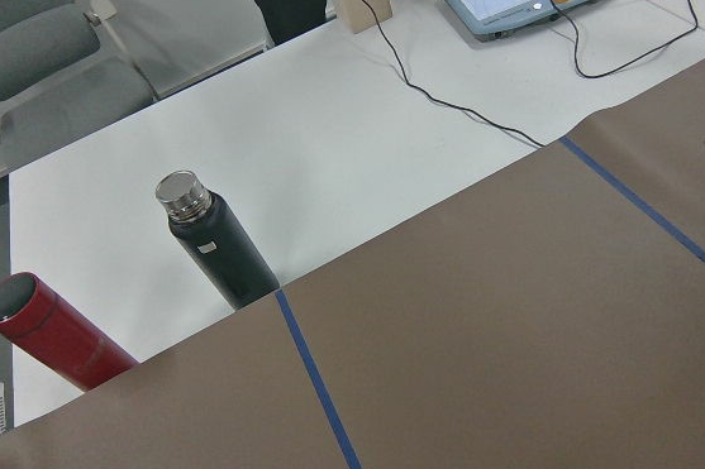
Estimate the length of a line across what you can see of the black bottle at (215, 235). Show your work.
Real span ~ 6.6 cm
Edge pixels: (190, 253), (238, 221)
Span in pixels = sqrt((238 - 190)**2 + (253 - 221)**2) = 58 px
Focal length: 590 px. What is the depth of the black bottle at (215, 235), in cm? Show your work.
Distance = focal length * real span / span in pixels = 590 * 6.6 / 58 = 67.1 cm
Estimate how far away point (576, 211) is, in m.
0.668
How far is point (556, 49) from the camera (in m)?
1.035
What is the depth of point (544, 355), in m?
0.568
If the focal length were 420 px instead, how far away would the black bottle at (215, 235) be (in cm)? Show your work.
Distance = focal length * real span / span in pixels = 420 * 6.6 / 58 = 47.8 cm
